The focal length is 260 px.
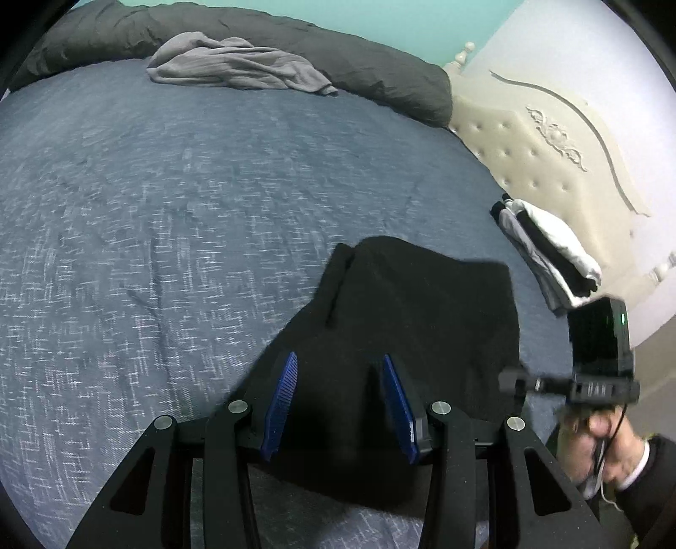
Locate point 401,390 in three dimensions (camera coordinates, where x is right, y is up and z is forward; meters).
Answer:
(0.021, -0.034, 0.081)

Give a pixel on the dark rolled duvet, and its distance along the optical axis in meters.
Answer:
[380,80], 0.738 meters

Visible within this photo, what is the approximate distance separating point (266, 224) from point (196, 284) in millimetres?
99

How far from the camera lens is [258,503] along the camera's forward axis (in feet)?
0.410

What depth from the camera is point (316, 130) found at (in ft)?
1.446

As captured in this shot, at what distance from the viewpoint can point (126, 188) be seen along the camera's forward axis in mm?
187

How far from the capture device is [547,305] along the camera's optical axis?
20.98 inches

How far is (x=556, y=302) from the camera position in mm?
523

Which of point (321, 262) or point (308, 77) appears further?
point (308, 77)

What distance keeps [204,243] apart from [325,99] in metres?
0.648

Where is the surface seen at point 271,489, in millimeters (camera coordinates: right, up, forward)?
(-46, -138, 135)

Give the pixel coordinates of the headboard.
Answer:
[549,139]

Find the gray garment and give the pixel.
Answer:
(237, 68)

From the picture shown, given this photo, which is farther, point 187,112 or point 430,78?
point 430,78

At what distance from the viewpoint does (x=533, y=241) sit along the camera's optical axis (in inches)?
22.32

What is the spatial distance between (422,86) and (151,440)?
48.12 inches

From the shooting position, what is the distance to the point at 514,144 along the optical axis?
820 millimetres

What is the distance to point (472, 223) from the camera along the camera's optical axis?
1.838 feet

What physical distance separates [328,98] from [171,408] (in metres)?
0.802

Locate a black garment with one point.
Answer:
[414, 313]

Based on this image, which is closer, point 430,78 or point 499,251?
point 499,251

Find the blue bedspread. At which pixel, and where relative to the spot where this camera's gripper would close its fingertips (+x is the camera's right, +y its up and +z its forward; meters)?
[169,211], offset (-0.161, 0.107, 0.072)
